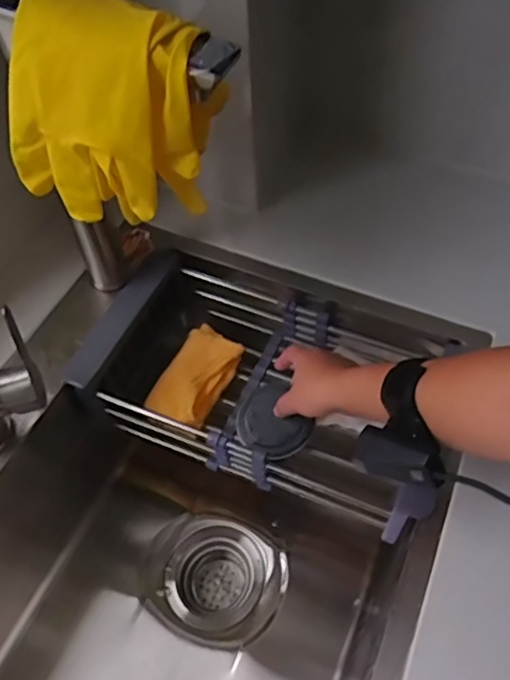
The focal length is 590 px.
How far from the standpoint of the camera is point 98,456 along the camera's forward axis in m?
0.854

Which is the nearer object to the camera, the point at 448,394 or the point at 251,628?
the point at 448,394

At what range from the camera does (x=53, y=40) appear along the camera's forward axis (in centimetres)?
39.5

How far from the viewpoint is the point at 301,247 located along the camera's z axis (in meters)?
1.044

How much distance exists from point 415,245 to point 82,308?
54.2 cm

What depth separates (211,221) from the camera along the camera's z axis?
924mm

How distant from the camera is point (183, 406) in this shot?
622 mm

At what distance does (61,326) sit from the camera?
634 millimetres

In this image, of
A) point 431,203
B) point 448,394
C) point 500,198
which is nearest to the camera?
point 448,394

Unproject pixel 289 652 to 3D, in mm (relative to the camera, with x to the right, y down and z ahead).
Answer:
(37, 331, 615)

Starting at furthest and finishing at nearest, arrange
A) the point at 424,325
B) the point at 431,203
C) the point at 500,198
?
the point at 431,203 > the point at 500,198 > the point at 424,325

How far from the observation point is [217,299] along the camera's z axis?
27.38 inches

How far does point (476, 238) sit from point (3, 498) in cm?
75.9

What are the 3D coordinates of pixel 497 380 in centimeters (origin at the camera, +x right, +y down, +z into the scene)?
(16.0, 2.7, 37.3)

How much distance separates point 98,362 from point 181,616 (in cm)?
28.8

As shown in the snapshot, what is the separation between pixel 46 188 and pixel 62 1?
0.469 feet

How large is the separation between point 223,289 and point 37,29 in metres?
0.334

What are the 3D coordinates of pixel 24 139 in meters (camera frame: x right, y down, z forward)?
(-0.169, -0.148, 0.450)

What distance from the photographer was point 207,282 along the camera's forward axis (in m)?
0.680

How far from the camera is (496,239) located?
83.8 centimetres

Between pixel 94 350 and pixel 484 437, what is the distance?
388mm

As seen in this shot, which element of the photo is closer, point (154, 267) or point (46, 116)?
point (46, 116)

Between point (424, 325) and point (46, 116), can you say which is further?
point (424, 325)
